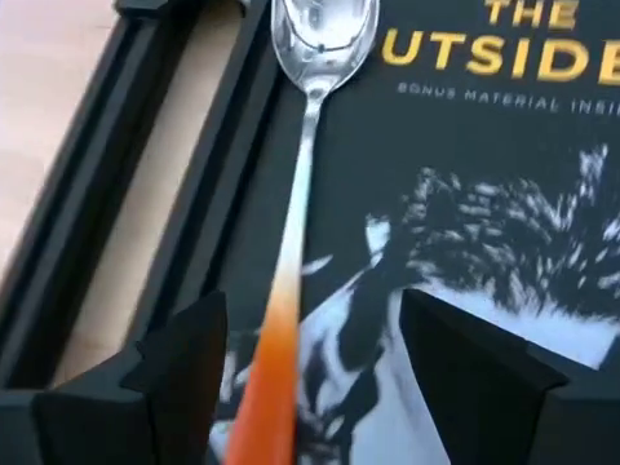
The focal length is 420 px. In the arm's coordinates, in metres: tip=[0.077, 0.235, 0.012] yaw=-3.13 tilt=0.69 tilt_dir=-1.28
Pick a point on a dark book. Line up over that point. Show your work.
Dark book: at (504, 194)
Where the gripper would land: (316, 311)
Offset right in the image ≈ 0.049 m
Offset up in the image ≈ 0.027 m
Image right, in the arm's axes = (cos(yaw), sin(yaw)) = (cos(-3.13), sin(-3.13)) = (-1.000, -0.012)
Image up, in the arm's axes = (-sin(yaw), cos(yaw)) = (0.012, -1.000)
Move = offset right × image right + offset up × image up = 0.049 × (-1.000, -0.012) + 0.027 × (0.012, -1.000) = (-0.049, -0.028) m
New position = tip + move = (0.077, 0.235) + (-0.049, -0.028) = (0.028, 0.207) m
Length of the move = √((-0.049)² + (-0.028)²) = 0.056 m
Lined up already (within 0.02 m)? 0.056 ≥ 0.02, so no
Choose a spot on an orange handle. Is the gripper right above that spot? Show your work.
Orange handle: at (270, 349)
Where the gripper would land: (316, 311)
Offset right in the image ≈ -0.013 m
Offset up in the image ≈ -0.010 m
Image right, in the arm's axes = (cos(yaw), sin(yaw)) = (cos(-3.13), sin(-3.13)) = (-1.000, -0.012)
Image up, in the arm's axes = (-sin(yaw), cos(yaw)) = (0.012, -1.000)
Move = offset right × image right + offset up × image up = -0.013 × (-1.000, -0.012) + (-0.010) × (0.012, -1.000) = (0.013, 0.010) m
New position = tip + move = (0.077, 0.235) + (0.013, 0.010) = (0.090, 0.245) m
Length of the move = √(0.013² + 0.010²) = 0.016 m
Lined up (within 0.02 m)? 0.016 < 0.02, so yes
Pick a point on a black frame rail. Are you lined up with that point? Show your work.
Black frame rail: at (103, 221)
Where the gripper would land: (316, 311)
Offset right in the image ≈ -0.069 m
Offset up in the image ≈ 0.031 m
Image right, in the arm's axes = (cos(yaw), sin(yaw)) = (cos(-3.13), sin(-3.13)) = (-1.000, -0.012)
Image up, in the arm's axes = (-sin(yaw), cos(yaw)) = (0.012, -1.000)
Move = offset right × image right + offset up × image up = -0.069 × (-1.000, -0.012) + 0.031 × (0.012, -1.000) = (0.069, -0.030) m
New position = tip + move = (0.077, 0.235) + (0.069, -0.030) = (0.146, 0.205) m
Length of the move = √(0.069² + (-0.030)²) = 0.075 m
Lined up (within 0.02 m)? 0.075 ≥ 0.02, so no
